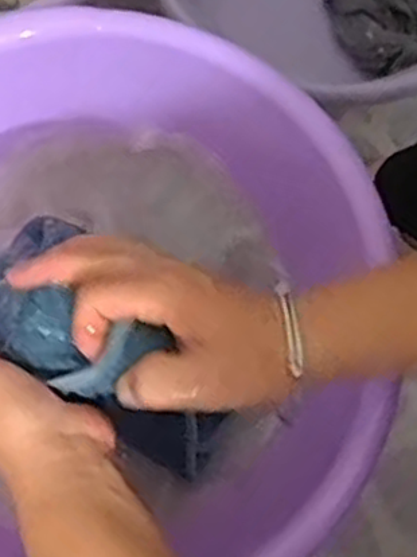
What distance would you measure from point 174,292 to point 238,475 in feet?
0.72

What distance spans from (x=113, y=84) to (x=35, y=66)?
0.06 m

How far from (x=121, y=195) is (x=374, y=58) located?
392 millimetres

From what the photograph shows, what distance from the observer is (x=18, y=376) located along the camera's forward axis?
0.43 m

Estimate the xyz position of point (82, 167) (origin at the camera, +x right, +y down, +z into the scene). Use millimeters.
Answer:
(-93, -82, 640)

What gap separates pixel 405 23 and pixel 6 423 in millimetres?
672

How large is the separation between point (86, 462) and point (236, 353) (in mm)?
85

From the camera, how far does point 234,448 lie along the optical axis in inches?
23.73

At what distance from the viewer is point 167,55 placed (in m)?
0.55

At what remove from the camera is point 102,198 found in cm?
64.7

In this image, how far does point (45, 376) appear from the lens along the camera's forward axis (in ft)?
1.46

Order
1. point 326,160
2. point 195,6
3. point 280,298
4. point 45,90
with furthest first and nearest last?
point 195,6
point 45,90
point 326,160
point 280,298

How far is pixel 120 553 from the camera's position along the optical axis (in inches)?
15.41

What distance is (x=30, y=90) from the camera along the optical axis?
58.7 cm

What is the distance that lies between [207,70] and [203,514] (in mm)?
286

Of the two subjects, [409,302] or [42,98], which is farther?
[42,98]

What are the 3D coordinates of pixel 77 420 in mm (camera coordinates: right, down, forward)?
(-64, 68, 434)

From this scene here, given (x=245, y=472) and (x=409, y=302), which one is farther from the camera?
(x=245, y=472)

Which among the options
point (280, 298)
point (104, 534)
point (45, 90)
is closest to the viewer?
point (104, 534)

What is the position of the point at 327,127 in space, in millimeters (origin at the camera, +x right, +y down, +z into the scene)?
(72, -92, 528)

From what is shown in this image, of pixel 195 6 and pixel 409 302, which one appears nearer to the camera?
pixel 409 302

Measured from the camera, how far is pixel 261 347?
421 mm

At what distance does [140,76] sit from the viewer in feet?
1.88
